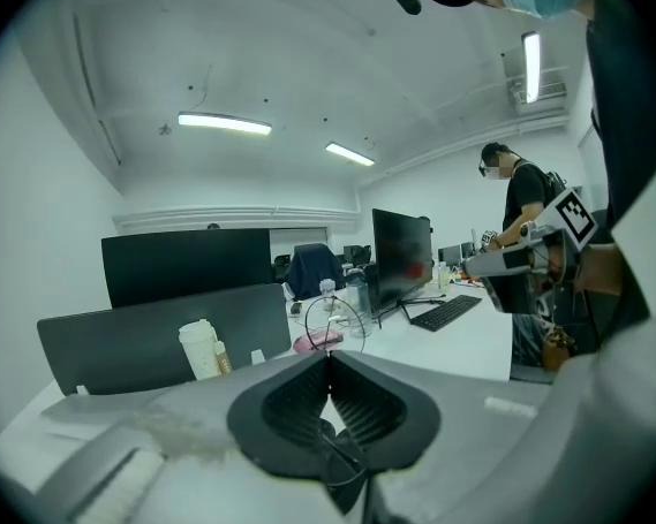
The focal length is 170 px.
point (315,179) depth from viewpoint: 12.1 ft.
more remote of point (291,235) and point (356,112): Point (291,235).
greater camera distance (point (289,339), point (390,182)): Point (390,182).
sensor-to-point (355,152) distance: 8.9 ft.
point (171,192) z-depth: 7.1 ft.
